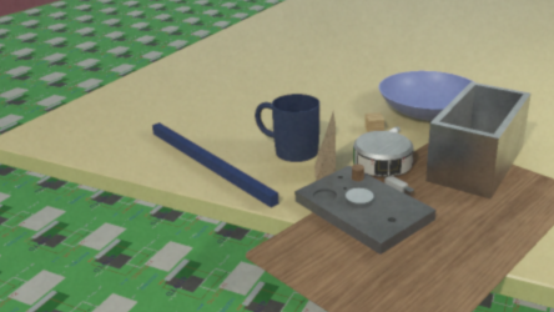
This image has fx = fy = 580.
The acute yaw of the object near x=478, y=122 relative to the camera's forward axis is 36 deg.
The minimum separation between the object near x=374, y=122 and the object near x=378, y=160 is 5.8 centimeters.
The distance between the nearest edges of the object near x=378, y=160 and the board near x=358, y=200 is 1.4 centimeters.
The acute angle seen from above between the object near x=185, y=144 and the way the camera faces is 39 deg.
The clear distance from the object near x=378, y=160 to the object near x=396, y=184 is 0.9 centimeters.
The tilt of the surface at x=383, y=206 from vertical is 90 deg.
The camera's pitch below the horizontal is 28 deg.
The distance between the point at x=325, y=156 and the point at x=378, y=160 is 7.3 centimeters.
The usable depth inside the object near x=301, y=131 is 7.3 centimeters.
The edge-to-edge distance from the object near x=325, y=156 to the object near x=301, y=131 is 1.7 centimeters.
